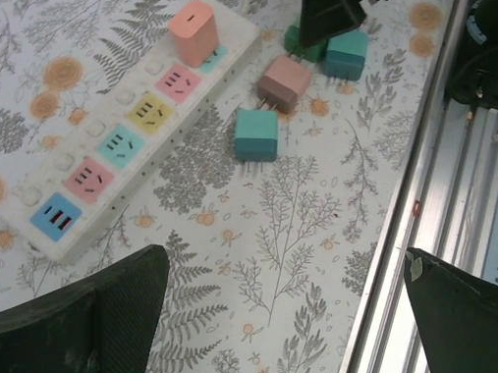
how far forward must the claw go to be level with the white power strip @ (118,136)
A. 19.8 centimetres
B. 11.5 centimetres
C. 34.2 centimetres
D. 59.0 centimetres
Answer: A. 19.8 centimetres
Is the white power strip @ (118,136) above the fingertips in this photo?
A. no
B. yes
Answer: B. yes
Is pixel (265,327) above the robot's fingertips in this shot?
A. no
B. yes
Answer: A. no
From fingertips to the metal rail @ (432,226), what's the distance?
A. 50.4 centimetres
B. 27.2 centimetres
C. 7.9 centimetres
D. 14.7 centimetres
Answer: B. 27.2 centimetres
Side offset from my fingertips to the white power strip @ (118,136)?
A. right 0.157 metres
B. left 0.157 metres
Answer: B. left 0.157 metres
